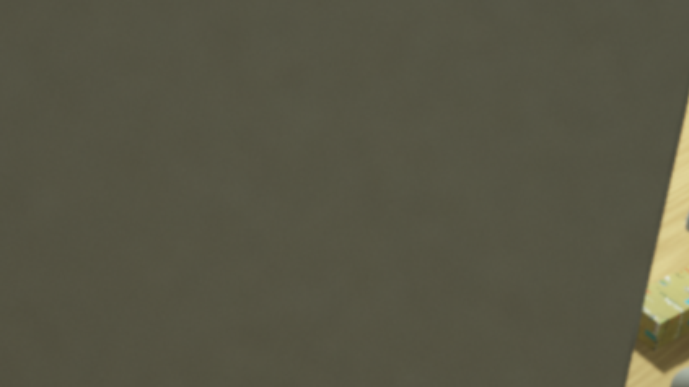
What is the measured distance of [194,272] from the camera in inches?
12.72

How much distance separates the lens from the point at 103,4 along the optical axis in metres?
0.271

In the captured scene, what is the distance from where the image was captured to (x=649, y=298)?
0.965m

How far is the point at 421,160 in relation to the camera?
0.297 metres

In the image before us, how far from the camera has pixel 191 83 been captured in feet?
0.932

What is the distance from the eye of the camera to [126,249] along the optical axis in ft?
1.044
